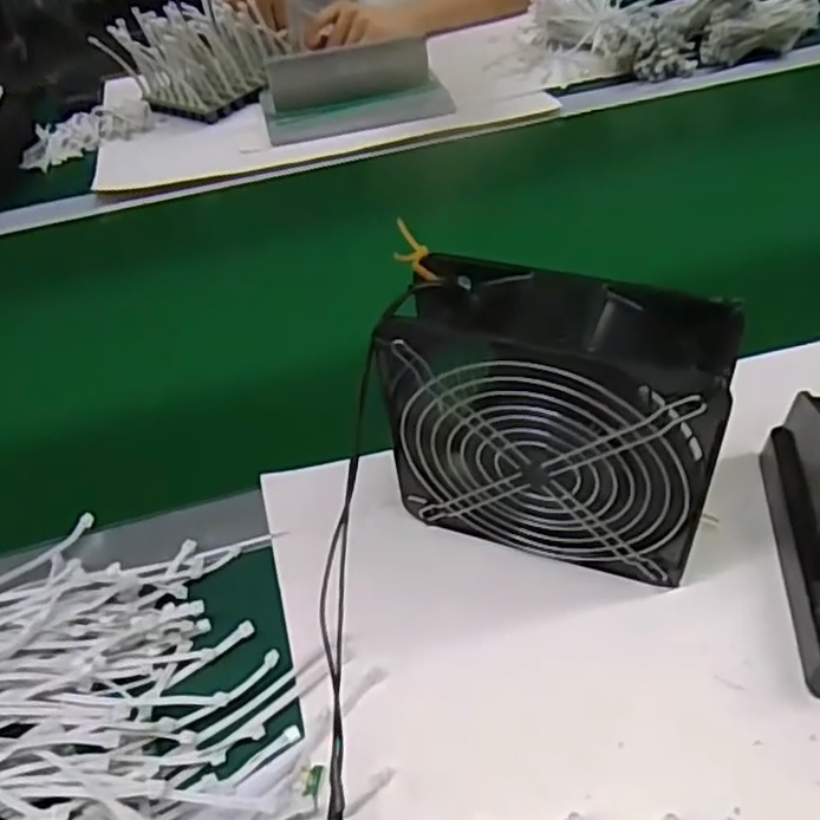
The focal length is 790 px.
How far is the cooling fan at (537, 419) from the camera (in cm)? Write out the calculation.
Opposite edges: (374, 349), (728, 420)
Real size ≈ 17.5 cm
Size in the image = √((728 - 374)² + (420 - 349)²) = 361 px
Distance from the camera = focal length · real size / size in the image = 790 · 17.5 / 361 = 38.3 cm
